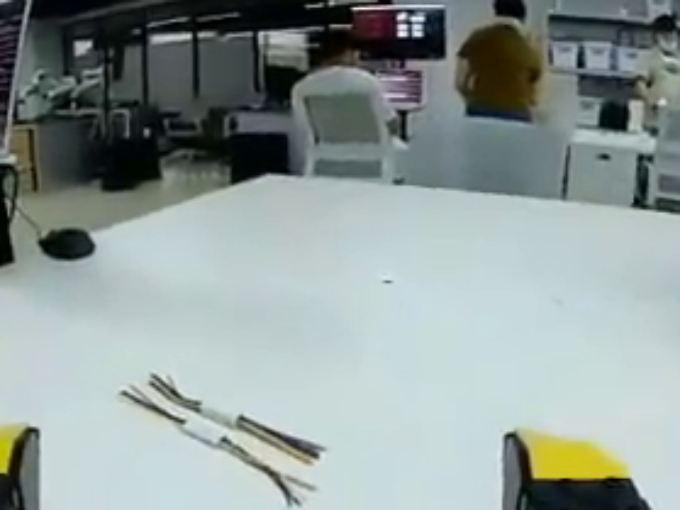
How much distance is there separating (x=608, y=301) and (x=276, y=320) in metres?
0.396

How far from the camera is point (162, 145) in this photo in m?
5.229

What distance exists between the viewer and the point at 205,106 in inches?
206.03

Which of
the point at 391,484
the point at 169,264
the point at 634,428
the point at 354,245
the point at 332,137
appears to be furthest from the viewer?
the point at 332,137

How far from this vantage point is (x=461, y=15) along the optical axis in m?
5.089

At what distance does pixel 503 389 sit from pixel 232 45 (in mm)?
5378

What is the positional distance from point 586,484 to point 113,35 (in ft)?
19.929

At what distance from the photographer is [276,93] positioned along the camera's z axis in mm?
5160

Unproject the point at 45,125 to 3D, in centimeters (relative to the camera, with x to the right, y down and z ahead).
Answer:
(-289.8, -126.3, 438.1)

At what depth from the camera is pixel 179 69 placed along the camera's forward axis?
5152 mm

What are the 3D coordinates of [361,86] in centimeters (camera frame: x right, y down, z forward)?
(12.5, -84.0, 249.6)

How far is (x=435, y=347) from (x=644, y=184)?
9.129 feet

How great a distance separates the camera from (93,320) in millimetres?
499

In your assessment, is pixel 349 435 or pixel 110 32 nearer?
pixel 349 435

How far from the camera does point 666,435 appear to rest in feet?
1.063

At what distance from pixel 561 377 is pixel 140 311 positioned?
429mm

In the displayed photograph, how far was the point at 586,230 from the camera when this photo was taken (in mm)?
856

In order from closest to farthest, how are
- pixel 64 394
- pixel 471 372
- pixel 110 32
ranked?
pixel 64 394 → pixel 471 372 → pixel 110 32

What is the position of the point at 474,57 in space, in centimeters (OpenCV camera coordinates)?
(70.3, -97.3, 240.8)

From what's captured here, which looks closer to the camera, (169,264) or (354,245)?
(169,264)

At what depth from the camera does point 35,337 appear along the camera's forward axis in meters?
0.448

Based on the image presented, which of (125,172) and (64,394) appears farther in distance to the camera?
(125,172)

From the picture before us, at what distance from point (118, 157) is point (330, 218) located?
14.763ft
